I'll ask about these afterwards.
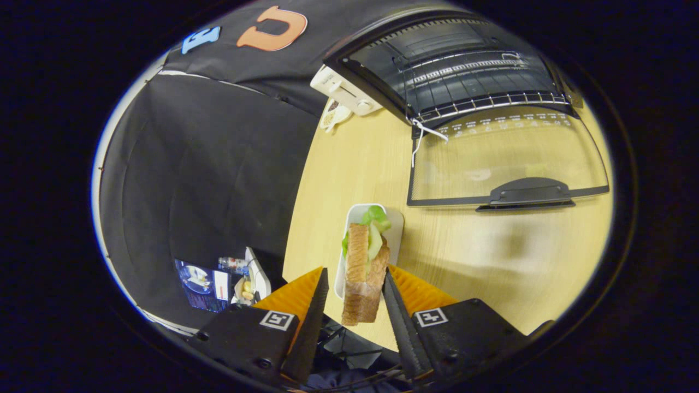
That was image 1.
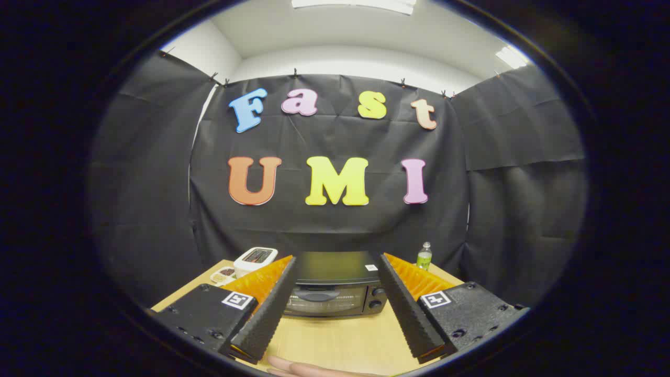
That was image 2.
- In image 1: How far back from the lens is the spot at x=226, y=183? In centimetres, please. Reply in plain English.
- Depth: 58.7 centimeters.
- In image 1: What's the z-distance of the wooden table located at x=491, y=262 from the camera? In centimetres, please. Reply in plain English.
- Close to 13.2 centimeters.
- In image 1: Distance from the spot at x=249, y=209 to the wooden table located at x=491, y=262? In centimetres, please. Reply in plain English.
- Around 80.0 centimeters, point to point.
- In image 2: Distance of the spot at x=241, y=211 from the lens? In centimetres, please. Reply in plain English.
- Roughly 79.0 centimeters from the viewpoint.
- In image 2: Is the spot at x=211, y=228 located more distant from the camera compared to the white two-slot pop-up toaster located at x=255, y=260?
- Yep
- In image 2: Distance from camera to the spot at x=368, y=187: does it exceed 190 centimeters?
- Nope
